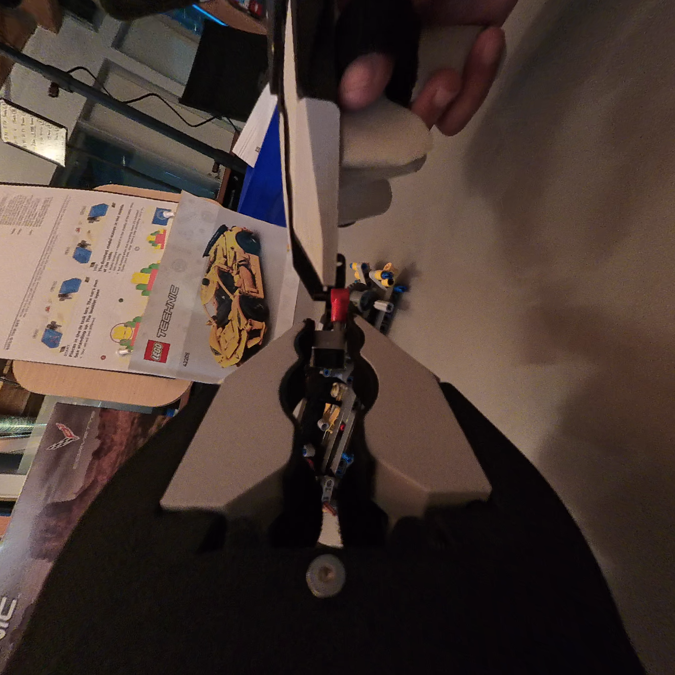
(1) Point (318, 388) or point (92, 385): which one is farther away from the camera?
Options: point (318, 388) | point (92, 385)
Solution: point (92, 385)
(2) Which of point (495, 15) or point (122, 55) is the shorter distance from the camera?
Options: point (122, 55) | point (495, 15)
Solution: point (495, 15)
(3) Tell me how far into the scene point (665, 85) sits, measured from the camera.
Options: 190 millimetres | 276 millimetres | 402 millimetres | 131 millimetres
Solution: 131 millimetres
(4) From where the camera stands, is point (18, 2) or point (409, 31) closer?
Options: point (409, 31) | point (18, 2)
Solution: point (409, 31)
